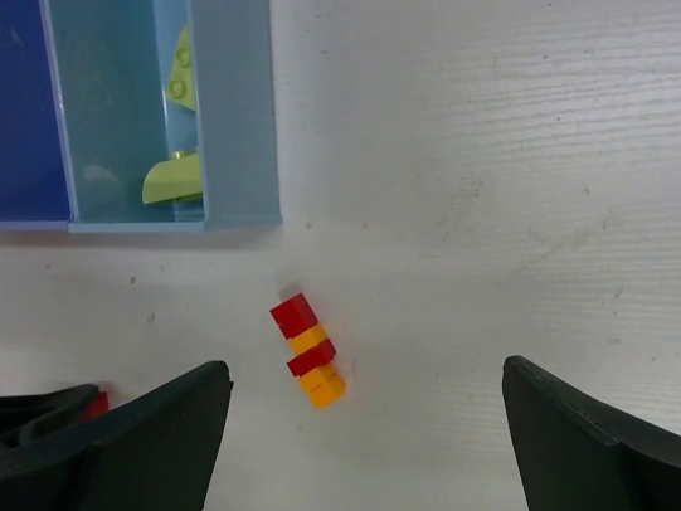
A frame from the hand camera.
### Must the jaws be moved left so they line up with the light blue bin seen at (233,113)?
yep

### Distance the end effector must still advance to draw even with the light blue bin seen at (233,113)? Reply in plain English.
13.6 cm or so.

